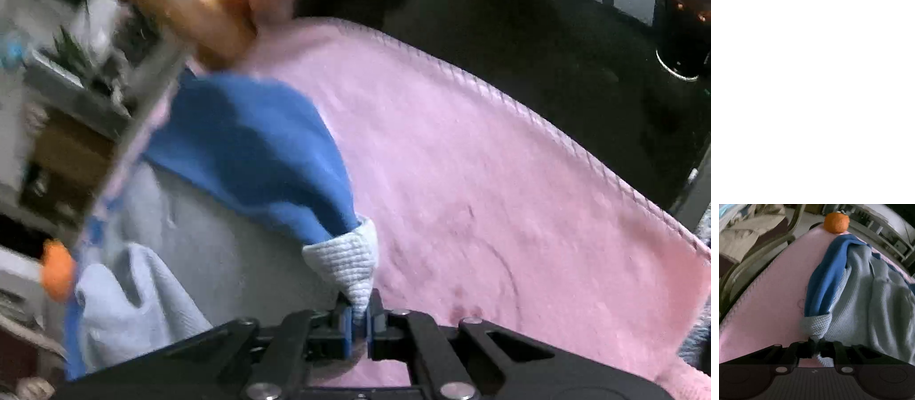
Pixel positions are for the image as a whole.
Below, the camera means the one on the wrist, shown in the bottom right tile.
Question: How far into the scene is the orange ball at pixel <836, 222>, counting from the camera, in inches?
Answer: 13.0 inches

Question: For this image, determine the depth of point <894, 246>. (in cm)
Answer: 160.0 centimetres

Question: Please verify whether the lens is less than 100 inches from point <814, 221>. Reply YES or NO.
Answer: YES

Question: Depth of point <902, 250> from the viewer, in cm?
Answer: 154.9 centimetres

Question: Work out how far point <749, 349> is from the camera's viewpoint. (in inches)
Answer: 5.5 inches

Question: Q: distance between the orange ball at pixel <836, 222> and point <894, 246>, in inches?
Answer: 82.0 inches

